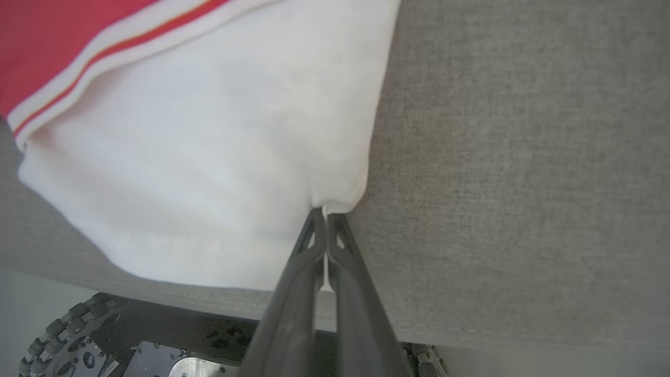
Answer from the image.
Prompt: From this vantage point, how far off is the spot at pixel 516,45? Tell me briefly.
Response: The spot at pixel 516,45 sits 0.07 m from the camera.

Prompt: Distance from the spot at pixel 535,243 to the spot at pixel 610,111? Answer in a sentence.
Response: The 3D distance between the spot at pixel 610,111 and the spot at pixel 535,243 comes to 0.05 m.

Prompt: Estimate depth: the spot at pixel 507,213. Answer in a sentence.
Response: Along the camera's viewing axis, the spot at pixel 507,213 is 0.09 m out.

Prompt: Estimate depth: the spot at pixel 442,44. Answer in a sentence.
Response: The estimated depth of the spot at pixel 442,44 from the camera is 0.08 m.

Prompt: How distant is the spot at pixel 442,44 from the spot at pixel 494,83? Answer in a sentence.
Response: Going straight from the spot at pixel 494,83 to the spot at pixel 442,44 covers 0.02 m.

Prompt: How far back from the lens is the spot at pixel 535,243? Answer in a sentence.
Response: The spot at pixel 535,243 is at a depth of 0.09 m.

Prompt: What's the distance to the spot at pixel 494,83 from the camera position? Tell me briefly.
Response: The depth of the spot at pixel 494,83 is 0.08 m.

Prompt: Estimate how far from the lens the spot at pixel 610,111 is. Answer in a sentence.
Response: Looking through the camera, the spot at pixel 610,111 is about 0.07 m away.

